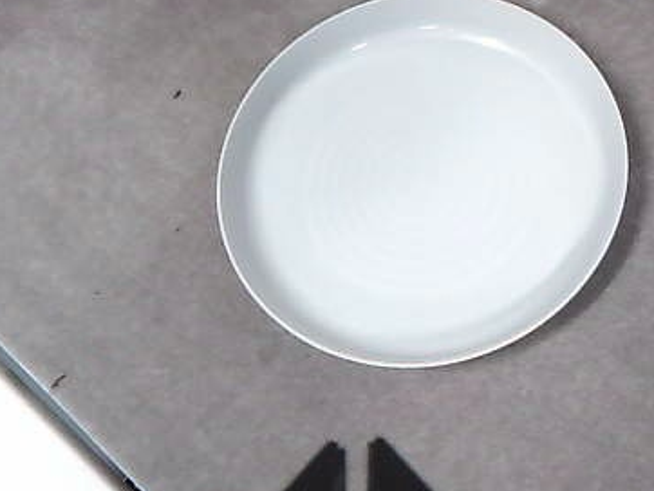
**Say which is nearer to the lens: the point at (121, 67) or the point at (439, 313).**
The point at (439, 313).

**How far into the scene is the plate at (423, 177), counting from the camera in inches? No need to be exact.**
15 inches.

**How far away from the viewer does the point at (331, 114) sit in inches? No need to be exact.**
16 inches.

**how far between the point at (492, 101) and the plate at (423, 177)
(Unit: inches) No need to be exact.**
2 inches.

**The point at (488, 18) closer than 8 inches to the lens?**
Nope.

